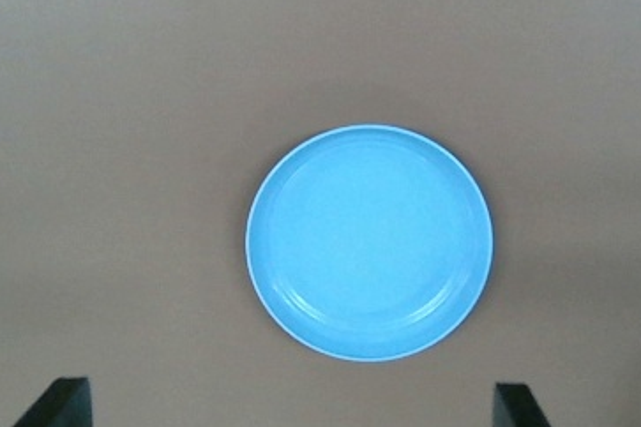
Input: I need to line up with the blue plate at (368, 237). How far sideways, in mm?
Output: Close to 35 mm to the right.
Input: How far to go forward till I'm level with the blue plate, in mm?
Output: 398 mm ahead.
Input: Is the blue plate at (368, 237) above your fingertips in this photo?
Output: Yes.
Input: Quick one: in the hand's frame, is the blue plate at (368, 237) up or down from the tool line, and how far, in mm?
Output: Move 58 mm down.
